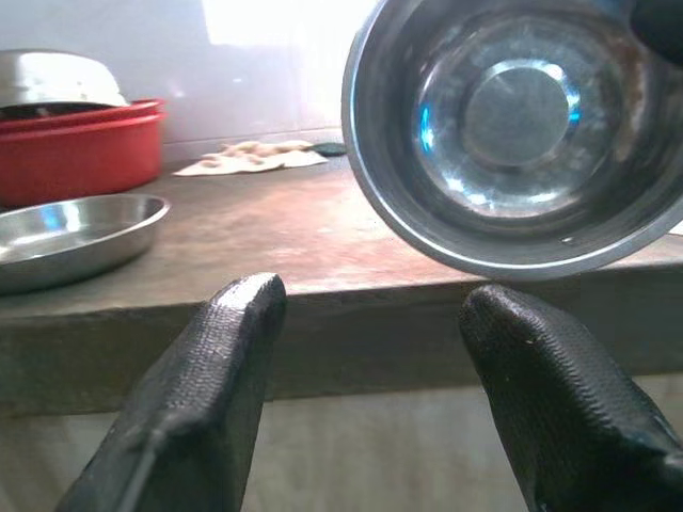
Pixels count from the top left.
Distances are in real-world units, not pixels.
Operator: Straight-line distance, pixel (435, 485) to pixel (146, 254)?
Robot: Around 283 millimetres.
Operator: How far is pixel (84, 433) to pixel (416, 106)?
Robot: Around 319 millimetres.
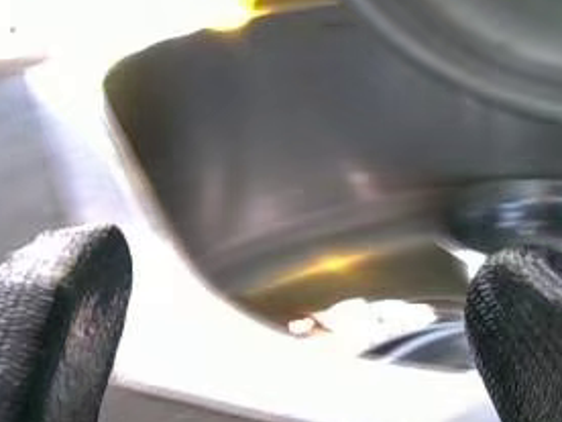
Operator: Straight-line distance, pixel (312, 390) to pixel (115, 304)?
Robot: Around 97 millimetres.
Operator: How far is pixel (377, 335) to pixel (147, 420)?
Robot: Around 410 millimetres.
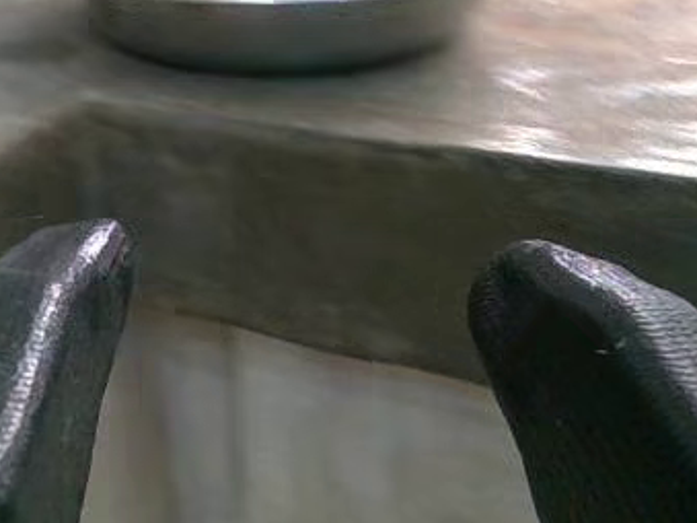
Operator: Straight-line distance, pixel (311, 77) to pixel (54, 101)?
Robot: Around 83 millimetres.
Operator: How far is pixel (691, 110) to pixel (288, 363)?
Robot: Around 149 millimetres.
